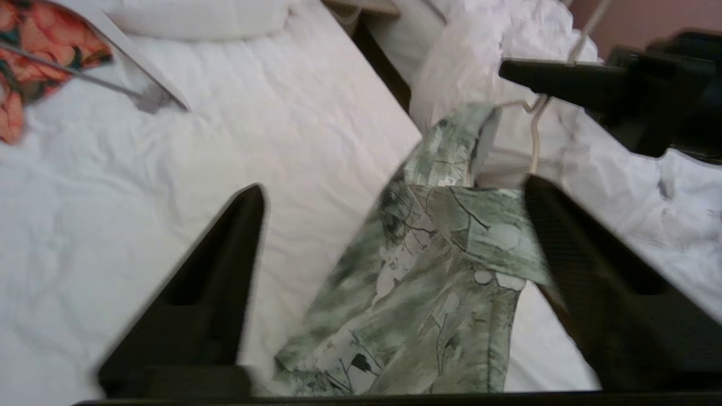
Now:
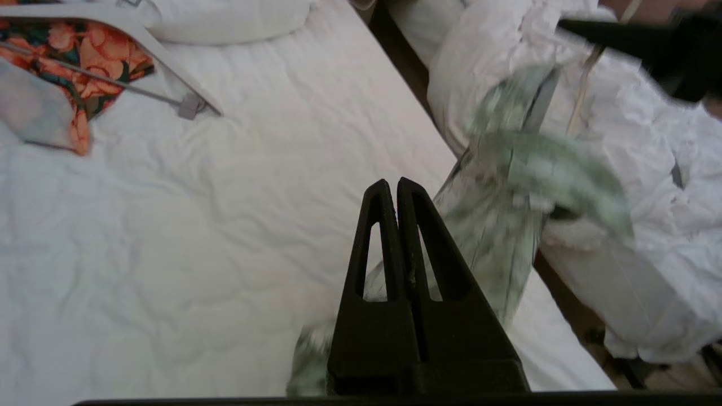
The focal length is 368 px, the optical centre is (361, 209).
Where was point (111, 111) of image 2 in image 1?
[55, 98]
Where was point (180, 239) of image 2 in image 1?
[127, 242]
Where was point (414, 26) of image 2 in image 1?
[395, 44]
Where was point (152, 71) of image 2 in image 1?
[110, 60]
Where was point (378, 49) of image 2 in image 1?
[360, 57]
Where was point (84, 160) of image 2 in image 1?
[13, 150]
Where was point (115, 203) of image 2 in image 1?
[49, 199]
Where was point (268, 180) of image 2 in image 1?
[238, 179]
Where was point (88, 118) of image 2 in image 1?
[24, 104]
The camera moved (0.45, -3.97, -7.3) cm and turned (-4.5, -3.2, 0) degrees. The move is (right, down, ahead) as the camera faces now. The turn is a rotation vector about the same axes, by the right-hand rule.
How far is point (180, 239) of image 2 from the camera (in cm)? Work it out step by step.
In image 1: (127, 242)
Lens distortion: small
Without the rotation = (127, 242) rotated by (4.5, 3.2, 0) degrees = (156, 212)
Shift in y = 212 - 239 = -27 px
Pixels from centre = 212 - 209 = 3 px
Depth = (focal length * move down - pixels from centre * move ahead) / shift = (368 * (-3.97) - 3 * (-7.3)) / (-27) = (-1460.96 - (-21.9)) / (-27) = -1439.06 / (-27) = 53.3 cm
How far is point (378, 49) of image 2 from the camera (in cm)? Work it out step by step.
In image 1: (360, 57)
Lens distortion: small
Without the rotation = (360, 57) rotated by (4.5, 3.2, 0) degrees = (381, 22)
Shift in y = 22 - 49 = -27 px
Pixels from centre = 22 - 209 = -187 px
Depth = (focal length * move down - pixels from centre * move ahead) / shift = (368 * (-3.97) - (-187) * (-7.3)) / (-27) = (-1460.96 - 1365.1) / (-27) = -2826.06 / (-27) = 104.7 cm
